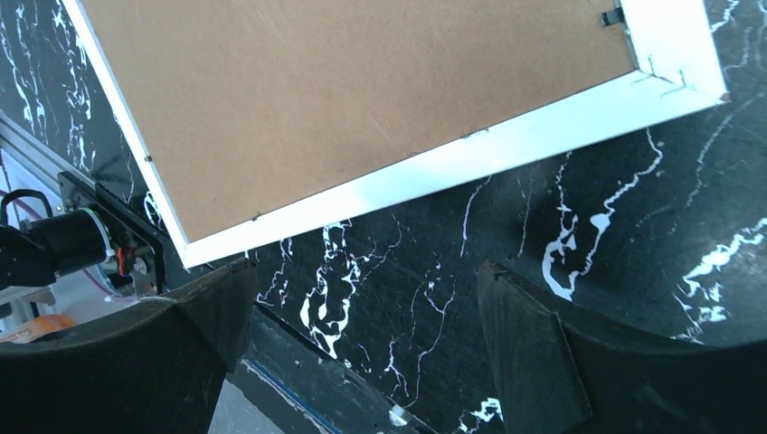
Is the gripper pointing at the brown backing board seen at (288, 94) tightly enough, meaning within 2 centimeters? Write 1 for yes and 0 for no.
0
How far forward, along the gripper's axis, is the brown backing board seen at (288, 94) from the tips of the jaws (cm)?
Approximately 10.0 centimeters.
